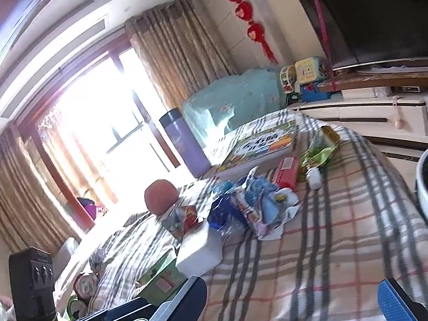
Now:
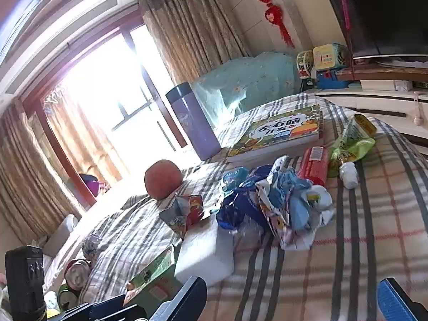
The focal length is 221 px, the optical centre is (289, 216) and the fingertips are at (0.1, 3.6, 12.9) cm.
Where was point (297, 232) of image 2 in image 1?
[270, 226]
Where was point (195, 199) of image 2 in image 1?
[190, 208]
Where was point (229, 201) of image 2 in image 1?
[216, 204]
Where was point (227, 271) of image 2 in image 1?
[217, 259]
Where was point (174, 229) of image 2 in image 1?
[174, 234]
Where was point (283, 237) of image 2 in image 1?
[259, 229]
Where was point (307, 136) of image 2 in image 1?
[282, 149]
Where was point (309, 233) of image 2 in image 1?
[280, 225]
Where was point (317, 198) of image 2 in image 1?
[285, 198]
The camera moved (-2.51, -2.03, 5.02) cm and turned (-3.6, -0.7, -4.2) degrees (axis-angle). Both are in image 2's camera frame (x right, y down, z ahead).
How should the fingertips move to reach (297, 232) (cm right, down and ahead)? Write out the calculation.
Match in image 1: (270, 226)
Lens distortion: small
Corrected for the turn = (270, 226) rotated by (3.6, 0.7, 4.2) degrees = (273, 211)
Parallax in x = 273 - 297 = -24 px
Pixels from centre = 273 - 289 = -16 px
Depth = (focal length * move right - pixels from centre * move ahead) / parallax = (221 * (-2.51) - (-16) * 5.02) / (-24) = (-554.71 - (-80.32)) / (-24) = -474.39 / (-24) = 19.8 cm
Right of the camera = (x - centre x) * depth / focal length = (297 - 289) * 19.8 / 221 = 0.7 cm
Down from the camera = (y - centre y) * depth / focal length = (232 - 216) * 19.8 / 221 = 1.4 cm
Offset = (right, down, depth) - fingertips = (0.7, 1.4, 19.8) - (0.1, 3.6, 12.9) = (0.6, -2.2, 6.9) cm
Would closing now pinch that exact spot? no
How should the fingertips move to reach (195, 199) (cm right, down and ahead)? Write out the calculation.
Match in image 1: (190, 208)
Lens distortion: small
Corrected for the turn = (190, 208) rotated by (3.6, 0.7, 4.2) degrees = (194, 187)
Parallax in y = 187 - 199 = -12 px
Pixels from centre = 187 - 216 = -29 px
Depth = (focal length * move down - pixels from centre * move ahead) / parallax = (221 * (-2.03) - (-29) * 5.02) / (-12) = (-448.63 - (-145.58)) / (-12) = -303.05 / (-12) = 25.3 cm
Right of the camera ≈ -11.6 cm
Down from the camera ≈ -2.0 cm
Offset = (right, down, depth) - fingertips = (-11.6, -2.0, 25.3) - (0.1, 3.6, 12.9) = (-11.7, -5.6, 12.4) cm
Would closing now pinch that exact spot? no
